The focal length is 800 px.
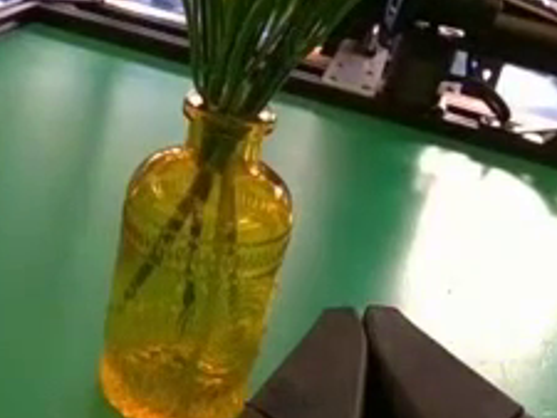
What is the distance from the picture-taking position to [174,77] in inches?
29.26

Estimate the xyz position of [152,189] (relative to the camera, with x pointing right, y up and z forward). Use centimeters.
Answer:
(-4.7, 0.8, 30.2)

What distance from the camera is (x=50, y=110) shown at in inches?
24.11

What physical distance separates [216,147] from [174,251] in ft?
0.138

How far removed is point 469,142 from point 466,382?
722 millimetres

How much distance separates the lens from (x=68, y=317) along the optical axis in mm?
398

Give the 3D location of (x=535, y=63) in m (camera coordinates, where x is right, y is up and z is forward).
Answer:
(0.349, 0.198, 1.075)

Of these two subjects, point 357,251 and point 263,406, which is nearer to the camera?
point 263,406

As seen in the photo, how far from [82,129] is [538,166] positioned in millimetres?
432

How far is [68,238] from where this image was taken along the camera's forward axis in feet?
1.518

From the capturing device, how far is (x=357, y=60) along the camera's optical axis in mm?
821

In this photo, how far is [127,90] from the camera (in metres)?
0.688

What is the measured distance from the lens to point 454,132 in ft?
2.528

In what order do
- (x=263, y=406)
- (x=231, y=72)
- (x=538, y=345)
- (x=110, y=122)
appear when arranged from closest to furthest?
(x=263, y=406), (x=231, y=72), (x=538, y=345), (x=110, y=122)

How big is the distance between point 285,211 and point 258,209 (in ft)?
0.048

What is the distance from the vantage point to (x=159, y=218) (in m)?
0.298

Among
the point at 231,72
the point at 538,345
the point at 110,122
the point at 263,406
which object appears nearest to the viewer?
the point at 263,406

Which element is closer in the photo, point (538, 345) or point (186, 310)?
point (186, 310)

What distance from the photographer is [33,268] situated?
428mm

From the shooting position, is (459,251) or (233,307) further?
(459,251)

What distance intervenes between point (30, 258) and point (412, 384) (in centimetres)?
38.5

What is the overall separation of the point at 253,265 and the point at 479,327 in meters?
0.227

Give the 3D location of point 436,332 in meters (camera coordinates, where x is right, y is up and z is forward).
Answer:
(0.092, -0.072, 0.466)
